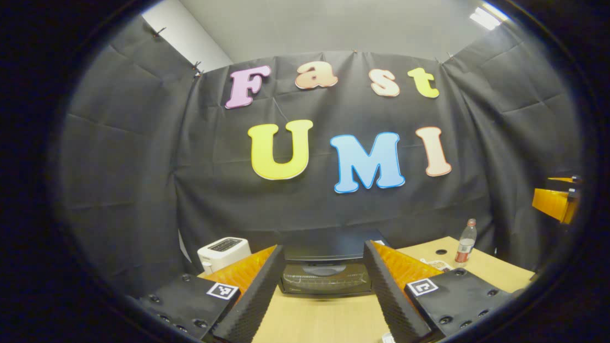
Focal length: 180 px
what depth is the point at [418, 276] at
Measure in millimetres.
71 mm, roughly.
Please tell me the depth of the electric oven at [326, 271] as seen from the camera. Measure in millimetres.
I'd estimate 396 mm.
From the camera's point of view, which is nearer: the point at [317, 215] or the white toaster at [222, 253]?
The white toaster at [222, 253], by the look of it.
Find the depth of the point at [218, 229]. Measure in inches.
34.4 in.
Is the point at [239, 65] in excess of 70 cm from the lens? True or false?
True
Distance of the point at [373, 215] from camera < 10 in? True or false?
False
